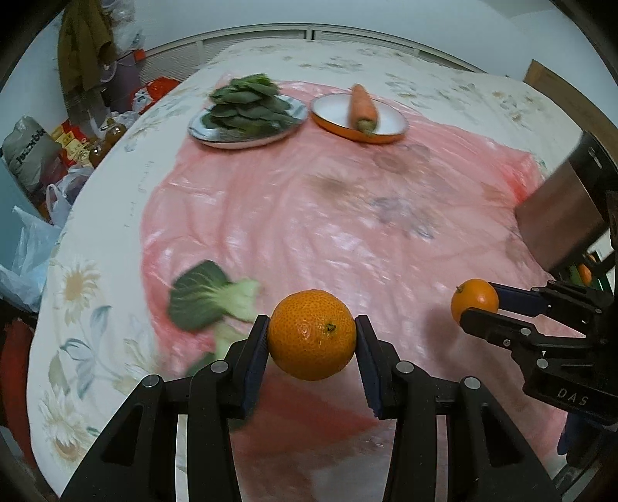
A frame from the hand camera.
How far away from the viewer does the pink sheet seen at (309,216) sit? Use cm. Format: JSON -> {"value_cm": 23.7}
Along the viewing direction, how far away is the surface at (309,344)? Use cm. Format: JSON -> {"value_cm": 9.4}
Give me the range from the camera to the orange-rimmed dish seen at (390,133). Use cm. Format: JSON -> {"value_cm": 33.7}
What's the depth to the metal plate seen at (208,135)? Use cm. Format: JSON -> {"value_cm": 28.5}
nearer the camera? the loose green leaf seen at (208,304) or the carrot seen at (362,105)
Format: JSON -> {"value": "loose green leaf"}
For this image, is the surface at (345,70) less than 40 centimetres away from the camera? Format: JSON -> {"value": false}
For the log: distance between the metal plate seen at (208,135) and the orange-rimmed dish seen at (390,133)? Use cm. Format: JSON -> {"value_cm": 28.6}
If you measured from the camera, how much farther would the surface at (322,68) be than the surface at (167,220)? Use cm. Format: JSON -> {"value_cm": 31.3}
